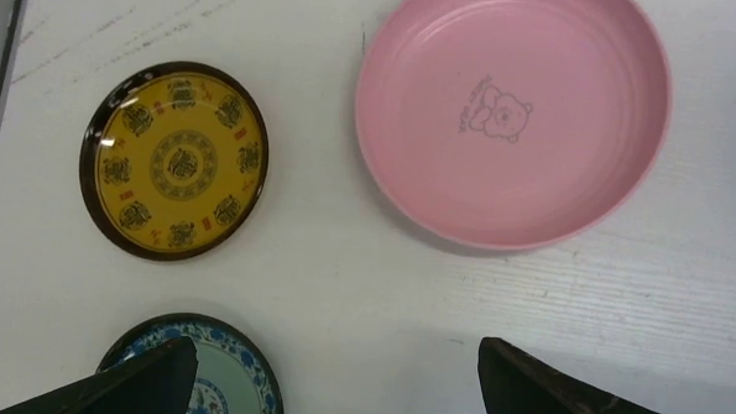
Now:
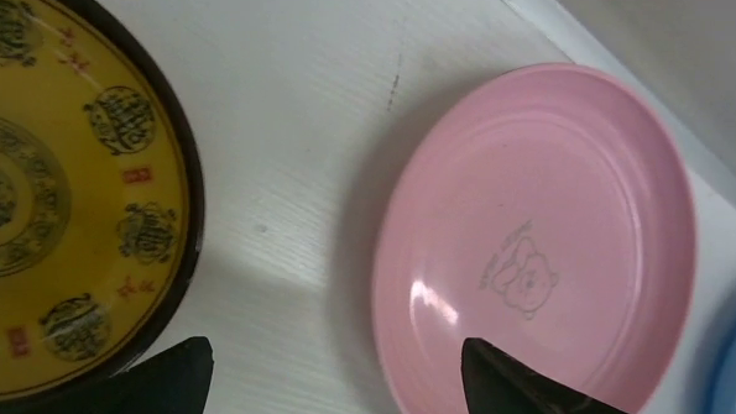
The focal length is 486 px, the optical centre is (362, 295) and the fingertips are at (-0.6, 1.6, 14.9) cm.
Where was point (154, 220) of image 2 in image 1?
[250, 151]
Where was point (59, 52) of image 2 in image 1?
[202, 95]
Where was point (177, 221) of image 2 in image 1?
[259, 146]
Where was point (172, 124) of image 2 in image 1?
[247, 103]
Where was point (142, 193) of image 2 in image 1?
[244, 140]
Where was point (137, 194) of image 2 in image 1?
[242, 142]
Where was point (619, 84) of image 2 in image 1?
out of view
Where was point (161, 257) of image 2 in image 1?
[255, 166]
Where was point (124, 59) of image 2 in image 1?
[222, 84]
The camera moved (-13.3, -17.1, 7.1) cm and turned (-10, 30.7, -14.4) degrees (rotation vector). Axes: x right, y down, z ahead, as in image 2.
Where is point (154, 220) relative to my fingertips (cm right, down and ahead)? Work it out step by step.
In image 1: (250, 151)
Lens distortion: small
With the camera's turn undone = (250, 151) rotated by (10, -30.7, 14.4) degrees = (-49, -93)
Parallax in y = -93 - 220 = -313 px
Pixels from centre = -93 - 295 = -388 px
Depth = (focal length · move down - pixels from centre · move ahead) / parallax = (486 · (-17.1) - (-388) · 7.1) / (-313) = (-8310.6 - (-2754.8)) / (-313) = -5555.8 / (-313) = 17.8 cm
Right of the camera = (x - centre x) · depth / focal length = (154 - 362) · 17.8 / 486 = -7.6 cm
Down from the camera = (y - centre y) · depth / focal length = (220 - 295) · 17.8 / 486 = -2.7 cm
Offset = (right, down, depth) - fingertips = (-7.6, -2.7, 17.8) - (-0.6, 1.6, 14.9) = (-7.0, -4.3, 2.9) cm
Between the fingers? no
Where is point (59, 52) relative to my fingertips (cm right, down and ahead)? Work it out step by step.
In image 1: (202, 95)
Lens distortion: small
With the camera's turn undone = (202, 95) rotated by (10, -30.7, 14.4) degrees = (-128, -230)
Parallax in y = -230 - 52 = -282 px
Pixels from centre = -230 - 295 = -525 px
Depth = (focal length · move down - pixels from centre · move ahead) / parallax = (486 · (-17.1) - (-525) · 7.1) / (-282) = (-8310.6 - (-3727.5)) / (-282) = -4583.1 / (-282) = 16.3 cm
Right of the camera = (x - centre x) · depth / focal length = (59 - 362) · 16.3 / 486 = -10.2 cm
Down from the camera = (y - centre y) · depth / focal length = (52 - 295) · 16.3 / 486 = -8.2 cm
Offset = (right, down, depth) - fingertips = (-10.2, -8.2, 16.3) - (-0.6, 1.6, 14.9) = (-9.6, -9.8, 1.4) cm
Between the fingers? no
